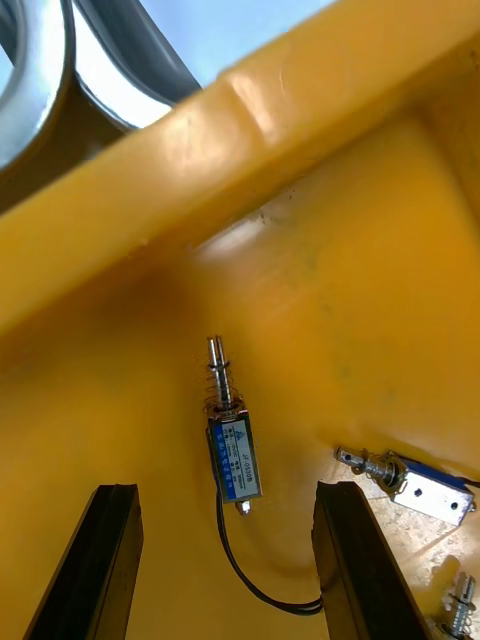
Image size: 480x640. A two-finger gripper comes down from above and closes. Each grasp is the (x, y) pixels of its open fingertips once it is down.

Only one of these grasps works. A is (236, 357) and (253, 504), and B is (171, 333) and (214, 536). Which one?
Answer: A

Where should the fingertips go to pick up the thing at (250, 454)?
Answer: [[177, 443], [280, 421]]

